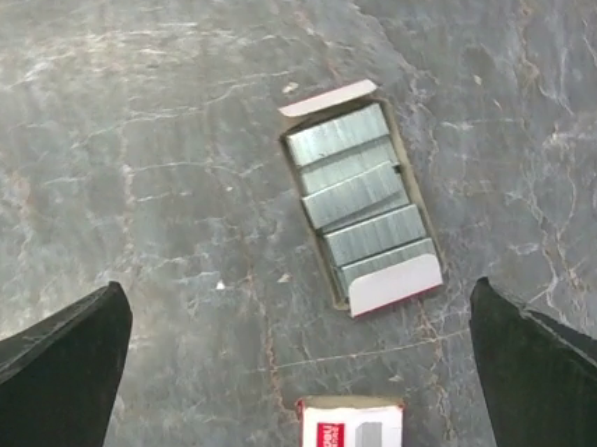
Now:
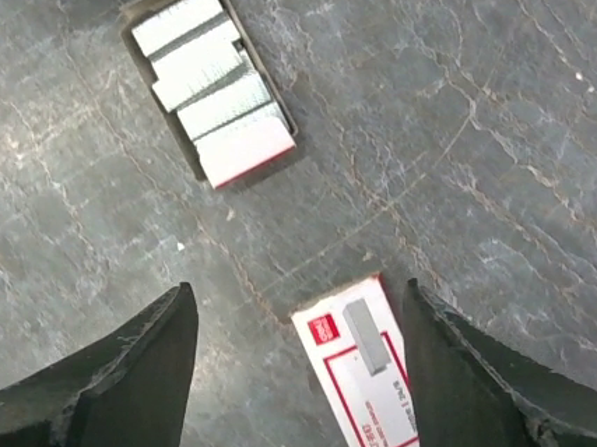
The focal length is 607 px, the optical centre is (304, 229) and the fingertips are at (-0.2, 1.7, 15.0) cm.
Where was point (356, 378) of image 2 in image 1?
out of view
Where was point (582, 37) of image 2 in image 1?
out of view
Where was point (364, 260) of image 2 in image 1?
[390, 380]
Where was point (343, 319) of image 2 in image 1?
[353, 435]
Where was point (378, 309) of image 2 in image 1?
[389, 440]
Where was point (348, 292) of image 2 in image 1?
[370, 411]
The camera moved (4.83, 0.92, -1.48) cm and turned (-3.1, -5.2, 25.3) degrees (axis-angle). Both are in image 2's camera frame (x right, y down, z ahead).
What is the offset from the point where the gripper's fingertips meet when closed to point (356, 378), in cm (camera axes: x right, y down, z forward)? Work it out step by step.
In image 1: out of view, so can't triangulate
Depth ≈ 22.6 cm
Right of the camera = (x - centre x) × depth / focal length = (356 - 304) × 22.6 / 607 = 1.9 cm
Down from the camera = (y - centre y) × depth / focal length = (378 - 229) × 22.6 / 607 = 5.5 cm
Offset = (right, down, depth) - fingertips = (1.9, 5.5, 22.6) - (-0.2, 1.7, 15.0) = (2.1, 3.8, 7.6) cm
Between the fingers? no
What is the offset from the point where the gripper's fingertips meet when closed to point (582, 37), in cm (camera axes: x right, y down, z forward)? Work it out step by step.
In image 1: out of view, so can't triangulate
Depth ≈ 24.3 cm
Right of the camera = (x - centre x) × depth / focal length = (582 - 304) × 24.3 / 607 = 11.1 cm
Down from the camera = (y - centre y) × depth / focal length = (37 - 229) × 24.3 / 607 = -7.7 cm
Offset = (right, down, depth) - fingertips = (11.1, -7.7, 24.3) - (-0.2, 1.7, 15.0) = (11.3, -9.4, 9.3) cm
Between the fingers? no
